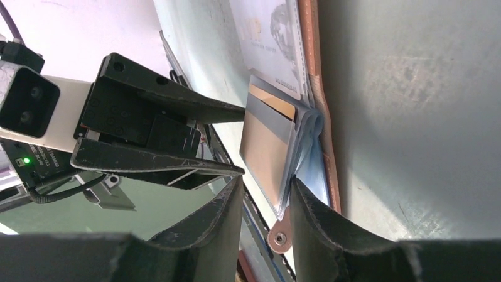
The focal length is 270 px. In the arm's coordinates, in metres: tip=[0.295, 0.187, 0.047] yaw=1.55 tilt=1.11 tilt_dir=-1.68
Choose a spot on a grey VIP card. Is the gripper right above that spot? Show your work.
Grey VIP card: at (267, 28)
Spot straight below the gripper: (276, 177)
Offset right in the picture ≈ -0.044 m
Offset up in the picture ≈ 0.063 m
Picture right, in the arm's axes = (cos(yaw), sin(yaw)) = (cos(1.55), sin(1.55)) = (0.021, 1.000)
Picture up, in the arm's axes = (-sin(yaw), cos(yaw)) = (-1.000, 0.021)
Move = offset right × picture right + offset up × picture up = -0.044 × (0.021, 1.000) + 0.063 × (-1.000, 0.021) = (-0.064, -0.043) m
Goal = tip + move = (0.295, 0.187) + (-0.064, -0.043) = (0.231, 0.144) m
Length of the move = √((-0.064)² + (-0.043)²) = 0.077 m
Lined up (within 0.02 m)? 0.077 ≥ 0.02, so no
